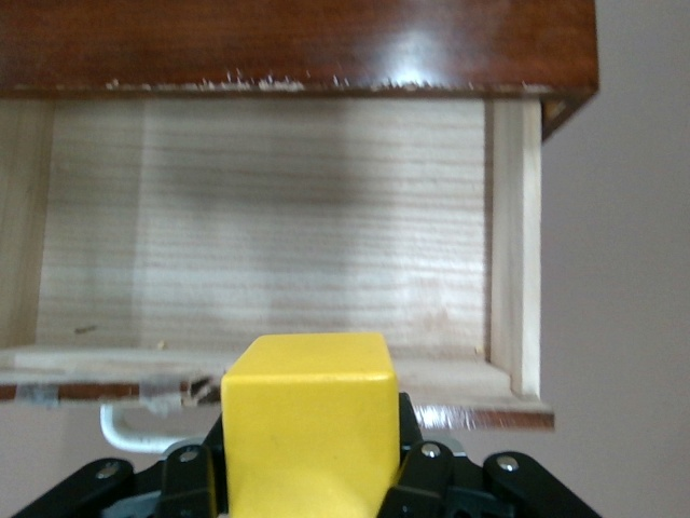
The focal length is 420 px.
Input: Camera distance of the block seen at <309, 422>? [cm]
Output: The range from the camera to the block seen at <309, 422> is 11.5 cm.
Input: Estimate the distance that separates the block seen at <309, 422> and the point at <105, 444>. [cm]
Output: From the block seen at <309, 422> to the point at <105, 444> it is 35.6 cm.
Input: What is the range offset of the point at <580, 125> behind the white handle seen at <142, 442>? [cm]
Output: Along the optical axis, the point at <580, 125> is offset behind the white handle seen at <142, 442> by 8.4 cm.
